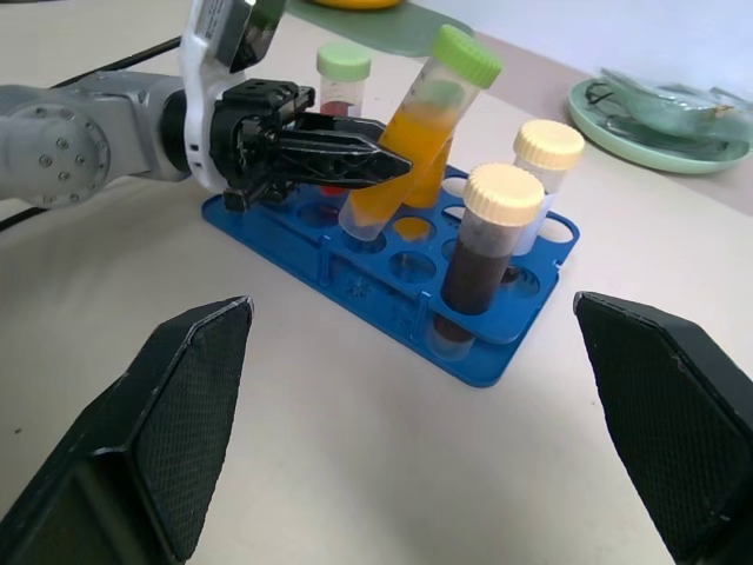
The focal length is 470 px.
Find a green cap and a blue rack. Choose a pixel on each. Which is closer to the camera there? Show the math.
Green cap: at (464, 55), depth ≈ 20.7 cm
Blue rack: at (385, 279), depth ≈ 25.8 cm
Compare the depths: 20.7 < 25.8
Closer: green cap
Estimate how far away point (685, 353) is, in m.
0.068
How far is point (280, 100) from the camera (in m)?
0.248
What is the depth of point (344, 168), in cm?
24.1
